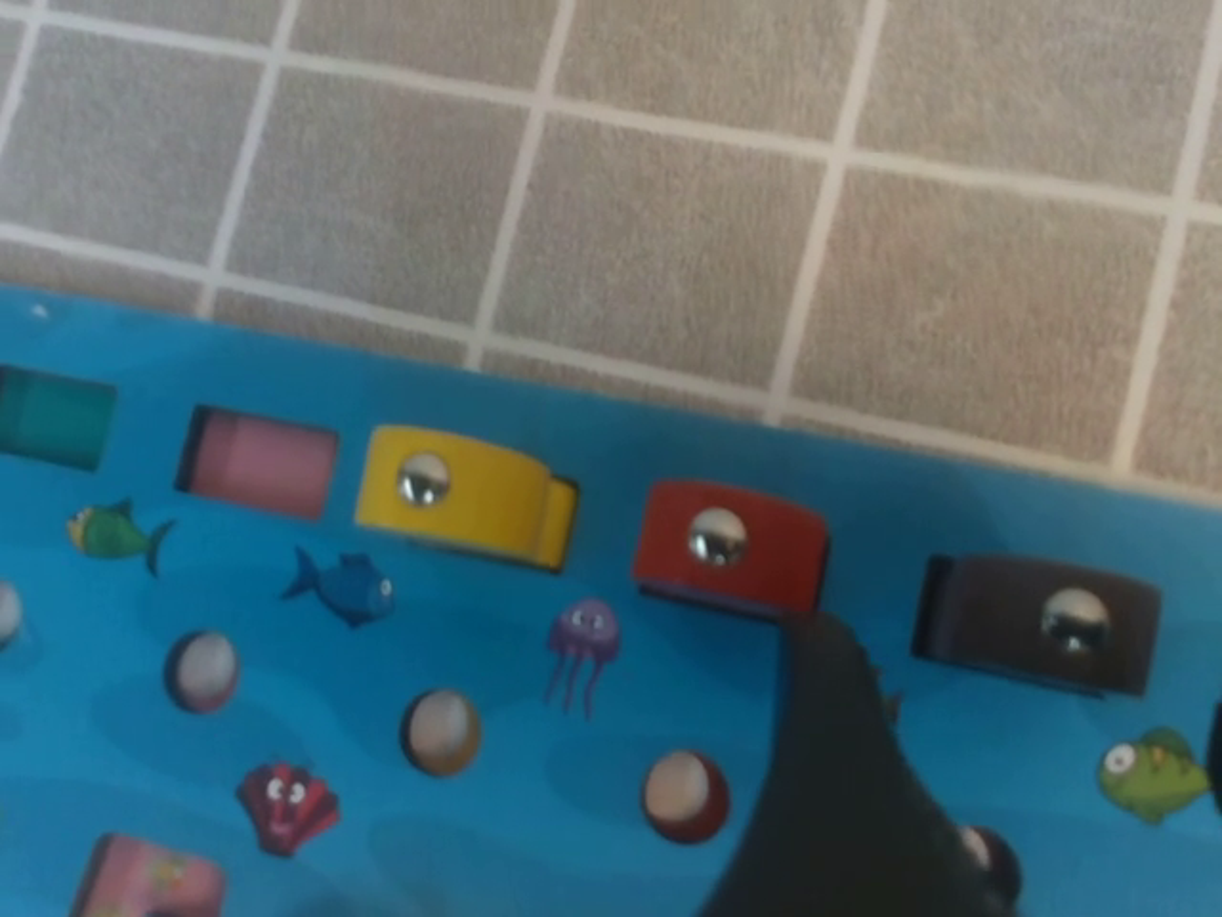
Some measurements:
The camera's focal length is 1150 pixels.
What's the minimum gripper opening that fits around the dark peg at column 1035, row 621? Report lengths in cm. 1.4
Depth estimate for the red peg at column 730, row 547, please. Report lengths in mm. 136
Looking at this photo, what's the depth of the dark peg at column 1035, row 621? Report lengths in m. 0.136
